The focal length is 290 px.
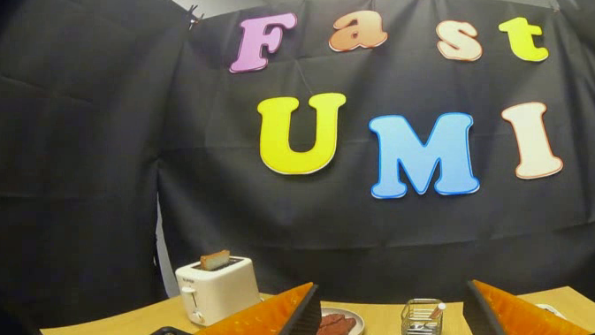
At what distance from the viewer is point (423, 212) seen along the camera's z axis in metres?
0.759

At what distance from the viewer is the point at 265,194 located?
979 millimetres

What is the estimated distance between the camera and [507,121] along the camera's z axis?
687 millimetres

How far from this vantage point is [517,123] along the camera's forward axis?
66.9 cm

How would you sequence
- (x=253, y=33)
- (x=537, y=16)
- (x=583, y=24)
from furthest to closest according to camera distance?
(x=253, y=33) > (x=537, y=16) > (x=583, y=24)

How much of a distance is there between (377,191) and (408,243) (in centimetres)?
20.1

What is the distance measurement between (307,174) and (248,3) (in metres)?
2.227

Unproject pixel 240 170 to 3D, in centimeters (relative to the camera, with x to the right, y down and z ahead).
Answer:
(-21.1, 1.0, 104.6)

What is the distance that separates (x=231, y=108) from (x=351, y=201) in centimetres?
63.3

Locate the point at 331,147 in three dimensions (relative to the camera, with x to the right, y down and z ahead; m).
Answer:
(0.108, -0.074, 0.916)

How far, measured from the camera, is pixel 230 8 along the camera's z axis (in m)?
2.068

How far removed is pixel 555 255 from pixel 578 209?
178 mm

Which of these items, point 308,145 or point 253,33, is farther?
point 253,33

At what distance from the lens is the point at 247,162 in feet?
3.412

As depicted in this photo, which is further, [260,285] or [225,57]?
[225,57]

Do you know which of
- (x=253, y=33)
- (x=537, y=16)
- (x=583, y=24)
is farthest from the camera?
(x=253, y=33)

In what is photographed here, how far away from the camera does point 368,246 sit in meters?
0.813

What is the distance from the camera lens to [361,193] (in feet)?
2.785

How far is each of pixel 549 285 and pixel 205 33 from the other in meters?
1.890

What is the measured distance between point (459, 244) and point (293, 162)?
0.597m

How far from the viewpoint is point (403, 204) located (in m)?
0.788

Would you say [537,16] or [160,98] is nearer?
[537,16]

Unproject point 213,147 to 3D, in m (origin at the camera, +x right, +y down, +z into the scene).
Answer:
(-0.337, -0.089, 1.115)
